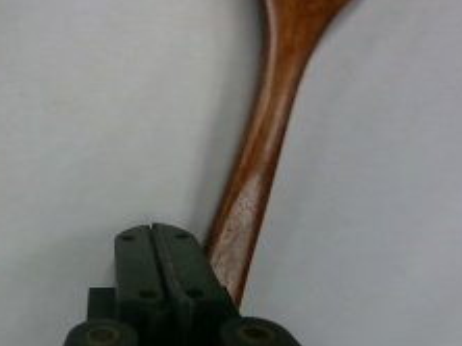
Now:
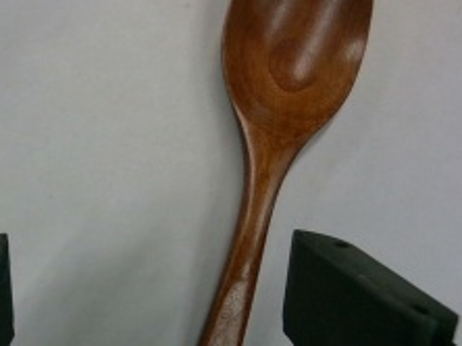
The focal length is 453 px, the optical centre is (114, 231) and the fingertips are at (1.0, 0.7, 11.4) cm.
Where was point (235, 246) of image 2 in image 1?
[248, 139]
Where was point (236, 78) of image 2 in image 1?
out of view
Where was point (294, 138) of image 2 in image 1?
[326, 3]
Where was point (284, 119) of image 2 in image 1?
out of view
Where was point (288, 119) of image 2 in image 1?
out of view
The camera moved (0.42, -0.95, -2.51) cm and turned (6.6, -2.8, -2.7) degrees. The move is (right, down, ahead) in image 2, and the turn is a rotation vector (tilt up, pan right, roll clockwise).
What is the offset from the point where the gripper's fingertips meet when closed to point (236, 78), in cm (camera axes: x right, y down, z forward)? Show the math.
In image 1: out of view, so can't triangulate
Estimated depth: about 13.2 cm
Right of the camera = (x - centre x) * depth / focal length = (236 - 114) * 13.2 / 453 = 3.6 cm
Down from the camera = (y - centre y) * depth / focal length = (78 - 231) * 13.2 / 453 = -4.5 cm
From the fingertips = (right, down, depth) - fingertips = (3.6, -4.5, 13.2) - (1.0, 0.7, 11.4) = (2.6, -5.2, 1.8) cm
Would the fingertips close on that exact spot? no
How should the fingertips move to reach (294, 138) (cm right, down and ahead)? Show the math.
In image 1: (326, 3)
Lens distortion: small
With the camera's turn undone = (326, 3) rotated by (-6.6, 2.8, 2.7) degrees = (352, 71)
Shift in y = 71 - 138 = -67 px
Pixels from centre = 71 - 231 = -160 px
Depth = (focal length * move down - pixels from centre * move ahead) / shift = (453 * (-0.95) - (-160) * (-2.51)) / (-67) = (-430.35 - 401.6) / (-67) = -831.95 / (-67) = 12.4 cm
Right of the camera = (x - centre x) * depth / focal length = (294 - 114) * 12.4 / 453 = 4.9 cm
Down from the camera = (y - centre y) * depth / focal length = (138 - 231) * 12.4 / 453 = -2.5 cm
From the fingertips = (right, down, depth) - fingertips = (4.9, -2.5, 12.4) - (1.0, 0.7, 11.4) = (3.9, -3.2, 1.0) cm
Would the fingertips close on that exact spot? no
